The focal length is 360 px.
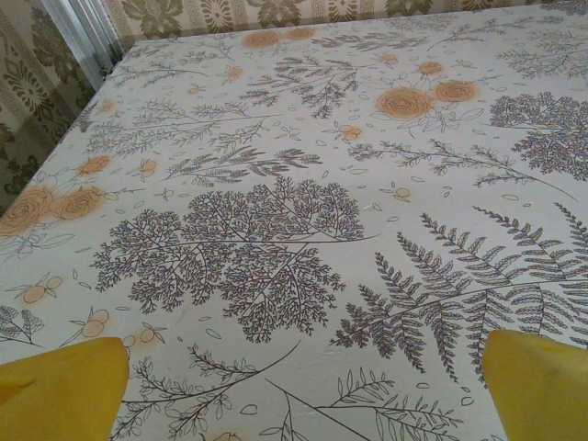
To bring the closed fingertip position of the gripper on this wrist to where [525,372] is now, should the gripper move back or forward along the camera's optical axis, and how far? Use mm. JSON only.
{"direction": "back", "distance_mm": 17}

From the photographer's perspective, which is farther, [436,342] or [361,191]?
[361,191]

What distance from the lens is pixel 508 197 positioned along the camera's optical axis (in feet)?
0.66

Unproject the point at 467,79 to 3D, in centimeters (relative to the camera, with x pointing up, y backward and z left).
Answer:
(11.2, -28.1, -13.4)

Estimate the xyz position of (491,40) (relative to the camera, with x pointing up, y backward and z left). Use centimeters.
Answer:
(16.0, -31.4, -17.3)

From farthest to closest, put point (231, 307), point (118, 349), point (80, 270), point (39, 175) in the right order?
point (39, 175), point (80, 270), point (231, 307), point (118, 349)

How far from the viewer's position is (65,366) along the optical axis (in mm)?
75

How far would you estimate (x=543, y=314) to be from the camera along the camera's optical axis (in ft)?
0.52

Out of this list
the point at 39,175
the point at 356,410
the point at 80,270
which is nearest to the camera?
the point at 356,410

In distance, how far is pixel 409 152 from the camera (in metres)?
0.23

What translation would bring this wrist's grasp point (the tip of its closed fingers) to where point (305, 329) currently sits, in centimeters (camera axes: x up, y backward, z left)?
(-1.6, -7.4, -0.2)

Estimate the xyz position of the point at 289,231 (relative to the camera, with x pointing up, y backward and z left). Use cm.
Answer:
(-0.6, -20.5, 0.4)

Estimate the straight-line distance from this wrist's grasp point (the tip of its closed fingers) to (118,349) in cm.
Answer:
4.8

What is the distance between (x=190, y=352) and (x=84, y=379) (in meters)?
0.09

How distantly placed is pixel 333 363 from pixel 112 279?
13.0 centimetres

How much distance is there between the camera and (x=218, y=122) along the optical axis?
283 millimetres

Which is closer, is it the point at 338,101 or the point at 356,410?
the point at 356,410

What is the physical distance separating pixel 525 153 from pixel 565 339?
12.0 cm

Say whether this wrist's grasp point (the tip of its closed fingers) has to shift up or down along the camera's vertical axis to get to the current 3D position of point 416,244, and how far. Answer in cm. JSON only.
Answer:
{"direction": "up", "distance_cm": 2.2}

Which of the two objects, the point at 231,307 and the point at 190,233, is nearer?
the point at 231,307

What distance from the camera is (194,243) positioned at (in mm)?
208

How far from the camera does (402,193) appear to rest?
0.21m

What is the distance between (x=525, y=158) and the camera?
21.9 centimetres

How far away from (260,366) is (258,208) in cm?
9.5

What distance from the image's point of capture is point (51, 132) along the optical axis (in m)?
0.38

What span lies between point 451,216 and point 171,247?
0.527 feet

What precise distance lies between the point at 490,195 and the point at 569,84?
0.449 feet
